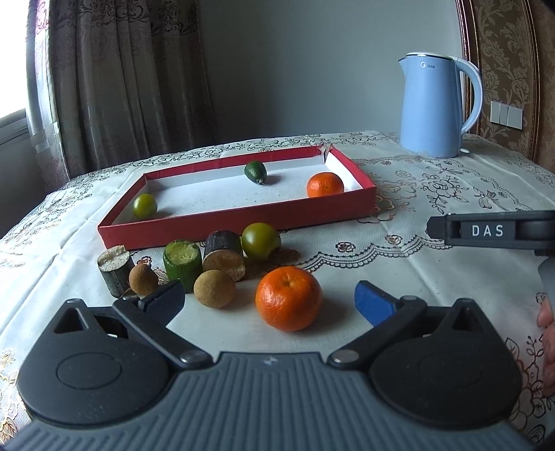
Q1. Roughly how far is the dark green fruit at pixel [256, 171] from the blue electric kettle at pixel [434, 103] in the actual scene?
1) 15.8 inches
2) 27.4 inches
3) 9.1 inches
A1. 1) 15.8 inches

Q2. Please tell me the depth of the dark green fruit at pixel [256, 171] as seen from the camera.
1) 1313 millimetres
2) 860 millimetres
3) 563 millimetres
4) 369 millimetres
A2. 4) 369 millimetres

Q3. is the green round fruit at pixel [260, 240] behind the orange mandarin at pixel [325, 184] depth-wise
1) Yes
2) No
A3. 2) No

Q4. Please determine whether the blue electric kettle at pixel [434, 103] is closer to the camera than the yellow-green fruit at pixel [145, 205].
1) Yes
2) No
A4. 2) No

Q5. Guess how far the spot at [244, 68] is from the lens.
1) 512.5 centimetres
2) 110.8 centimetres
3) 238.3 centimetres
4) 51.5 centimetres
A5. 2) 110.8 centimetres

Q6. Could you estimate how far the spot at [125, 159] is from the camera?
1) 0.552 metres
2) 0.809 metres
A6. 2) 0.809 metres

